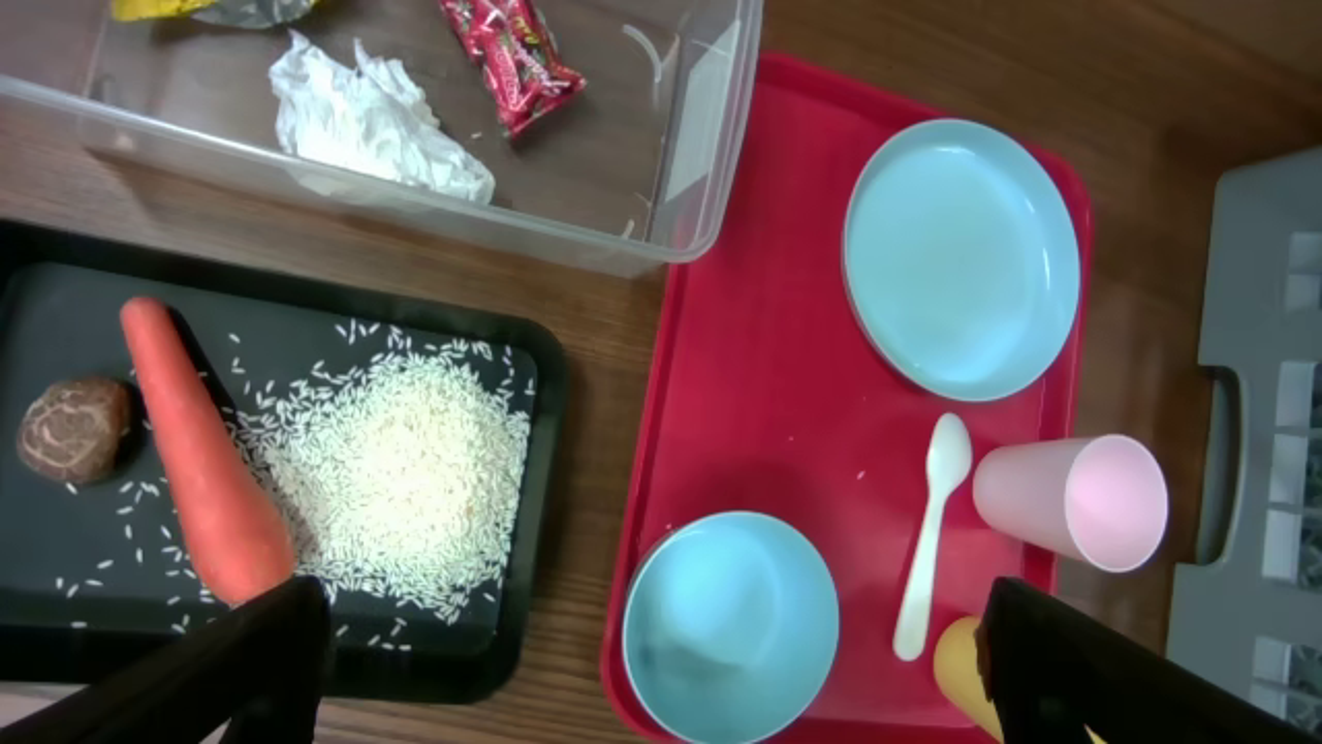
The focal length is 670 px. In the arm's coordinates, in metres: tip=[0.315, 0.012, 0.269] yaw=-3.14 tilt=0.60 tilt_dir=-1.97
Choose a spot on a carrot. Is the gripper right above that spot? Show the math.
Carrot: pixel (236, 536)
Spot straight below the gripper: (525, 482)
Error right in the image ≈ -0.127 m
Error up in the image ≈ -0.022 m
Image right, in the arm's axes = (cos(yaw), sin(yaw)) = (cos(-3.14), sin(-3.14)) = (-1.000, -0.002)
Image up, in the arm's axes = (-sin(yaw), cos(yaw)) = (0.002, -1.000)
Move = error right * image right + error up * image up = -0.127 * (-1.000, -0.002) + (-0.022) * (0.002, -1.000) = (0.127, 0.022) m
Goal = tip + move = (0.315, 0.012) + (0.127, 0.022) = (0.442, 0.034) m
Distance to move = sqrt(0.127^2 + 0.022^2) = 0.129 m
Lined up (within 0.02 m)? 0.129 >= 0.02, so no
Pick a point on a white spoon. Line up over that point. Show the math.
White spoon: pixel (953, 447)
Spot straight below the gripper: (525, 482)
Error right in the image ≈ 0.274 m
Error up in the image ≈ 0.020 m
Image right, in the arm's axes = (cos(yaw), sin(yaw)) = (cos(-3.14), sin(-3.14)) = (-1.000, -0.002)
Image up, in the arm's axes = (-sin(yaw), cos(yaw)) = (0.002, -1.000)
Move = error right * image right + error up * image up = 0.274 * (-1.000, -0.002) + 0.020 * (0.002, -1.000) = (-0.274, -0.021) m
Goal = tip + move = (0.315, 0.012) + (-0.274, -0.021) = (0.041, -0.009) m
Distance to move = sqrt((-0.274)^2 + (-0.021)^2) = 0.275 m
Already lined up (within 0.02 m)? 0.275 >= 0.02, so no
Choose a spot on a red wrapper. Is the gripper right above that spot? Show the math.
Red wrapper: pixel (507, 40)
Spot straight below the gripper: (525, 482)
Error right in the image ≈ -0.019 m
Error up in the image ≈ 0.231 m
Image right, in the arm's axes = (cos(yaw), sin(yaw)) = (cos(-3.14), sin(-3.14)) = (-1.000, -0.002)
Image up, in the arm's axes = (-sin(yaw), cos(yaw)) = (0.002, -1.000)
Move = error right * image right + error up * image up = -0.019 * (-1.000, -0.002) + 0.231 * (0.002, -1.000) = (0.019, -0.231) m
Goal = tip + move = (0.315, 0.012) + (0.019, -0.231) = (0.334, -0.219) m
Distance to move = sqrt(0.019^2 + (-0.231)^2) = 0.232 m
Lined up (within 0.02 m)? 0.232 >= 0.02, so no
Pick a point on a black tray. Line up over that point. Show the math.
Black tray: pixel (71, 275)
Spot straight below the gripper: (525, 482)
Error right in the image ≈ -0.213 m
Error up in the image ≈ 0.096 m
Image right, in the arm's axes = (cos(yaw), sin(yaw)) = (cos(-3.14), sin(-3.14)) = (-1.000, -0.002)
Image up, in the arm's axes = (-sin(yaw), cos(yaw)) = (0.002, -1.000)
Move = error right * image right + error up * image up = -0.213 * (-1.000, -0.002) + 0.096 * (0.002, -1.000) = (0.213, -0.096) m
Goal = tip + move = (0.315, 0.012) + (0.213, -0.096) = (0.528, -0.084) m
Distance to move = sqrt(0.213^2 + (-0.096)^2) = 0.234 m
Already lined up (within 0.02 m)? 0.234 >= 0.02, so no
